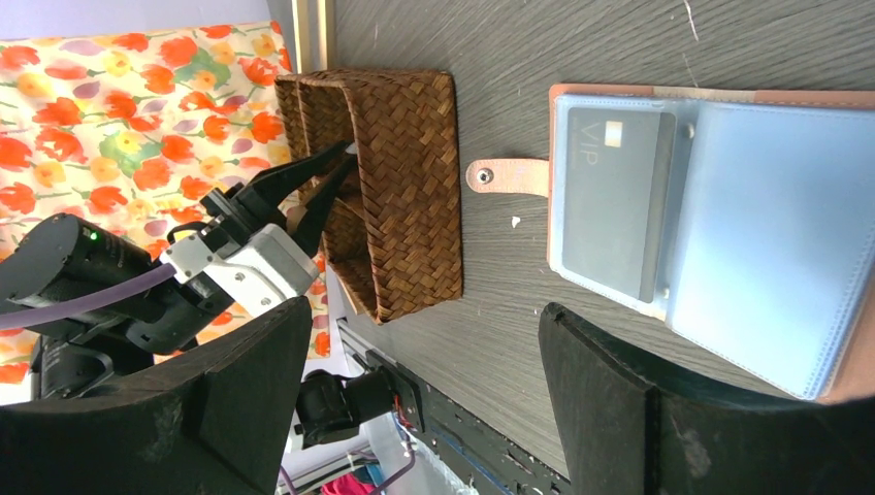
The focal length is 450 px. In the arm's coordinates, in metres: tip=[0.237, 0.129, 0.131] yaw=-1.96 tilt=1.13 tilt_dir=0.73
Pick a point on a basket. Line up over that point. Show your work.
Basket: pixel (384, 108)
Where the gripper would land: (643, 242)
Error right in the image ~ -0.176 m
Error up in the image ~ 0.035 m
Image right, in the arm's axes = (cos(yaw), sin(yaw)) = (cos(-1.96), sin(-1.96)) = (-0.379, -0.925)
Image up, in the arm's axes = (-sin(yaw), cos(yaw)) = (0.925, -0.379)
Move = error right * image right + error up * image up = -0.176 * (-0.379, -0.925) + 0.035 * (0.925, -0.379) = (0.099, 0.150) m
Target = tip + move = (0.237, 0.129) + (0.099, 0.150) = (0.336, 0.279) m
Length of the move = sqrt(0.099**2 + 0.150**2) = 0.180 m
Already lined up (within 0.02 m)? 0.180 >= 0.02, so no
